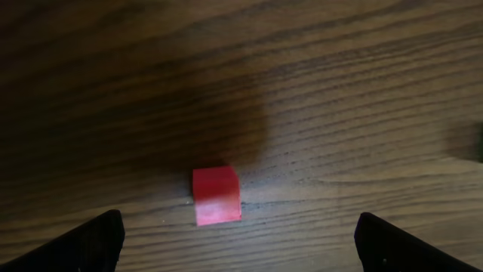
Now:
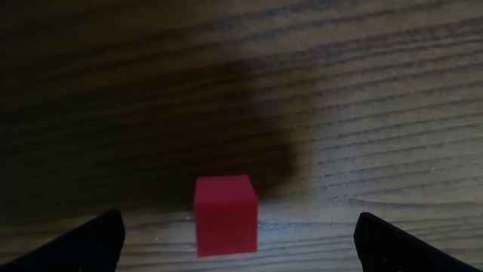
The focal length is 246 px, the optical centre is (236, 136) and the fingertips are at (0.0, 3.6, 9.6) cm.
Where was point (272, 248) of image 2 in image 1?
[255, 223]
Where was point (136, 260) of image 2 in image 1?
[147, 240]
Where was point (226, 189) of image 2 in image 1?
[215, 174]
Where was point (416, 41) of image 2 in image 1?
[347, 60]
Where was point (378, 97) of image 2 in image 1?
[324, 101]
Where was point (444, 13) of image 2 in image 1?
[363, 39]
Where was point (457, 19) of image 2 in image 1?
[373, 43]
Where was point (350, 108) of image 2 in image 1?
[305, 110]
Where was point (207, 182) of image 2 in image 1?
[201, 172]
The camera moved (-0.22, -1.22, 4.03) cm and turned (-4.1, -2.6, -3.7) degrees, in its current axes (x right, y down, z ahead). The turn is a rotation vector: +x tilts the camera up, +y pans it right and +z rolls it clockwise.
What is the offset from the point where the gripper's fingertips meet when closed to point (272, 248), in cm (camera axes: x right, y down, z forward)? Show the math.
Same point in image 1: (255, 223)
Lens distortion: small
With the camera's turn undone = (255, 223) rotated by (4.1, 2.6, 3.7) degrees = (261, 205)
Shift in y = 205 − 248 = -43 px
Pixels from centre = 205 − 136 = 69 px
Depth = (focal length × move down − pixels from centre × move ahead) ÷ shift = (246 × (-1.22) − 69 × 4.03) ÷ (-43) = (-300.12 − 278.07) ÷ (-43) = -578.19 ÷ (-43) = 13.4 cm
Right of the camera = (x − centre x) × depth ÷ focal length = (272 − 236) × 13.4 ÷ 246 = 2.0 cm
Down from the camera = (y − centre y) × depth ÷ focal length = (248 − 136) × 13.4 ÷ 246 = 6.1 cm
From the fingertips = (right, down, depth) − fingertips = (2.0, 6.1, 13.4) − (0.0, 3.6, 9.6) = (2.0, 2.5, 3.8) cm
Between the fingers? no
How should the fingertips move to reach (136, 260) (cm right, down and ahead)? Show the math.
Same point in image 1: (147, 240)
Lens distortion: small
With the camera's turn undone = (147, 240) rotated by (4.1, 2.6, 3.7) degrees = (156, 213)
Shift in y = 213 − 260 = -47 px
Pixels from centre = 213 − 136 = 77 px
Depth = (focal length × move down − pixels from centre × move ahead) ÷ shift = (246 × (-1.22) − 77 × 4.03) ÷ (-47) = (-300.12 − 310.31) ÷ (-47) = -610.43 ÷ (-47) = 13.0 cm
Right of the camera = (x − centre x) × depth ÷ focal length = (136 − 236) × 13.0 ÷ 246 = -5.3 cm
Down from the camera = (y − centre y) × depth ÷ focal length = (260 − 136) × 13.0 ÷ 246 = 6.6 cm
From the fingertips = (right, down, depth) − fingertips = (-5.3, 6.6, 13.0) − (0.0, 3.6, 9.6) = (-5.3, 3.0, 3.4) cm
Between the fingers? no
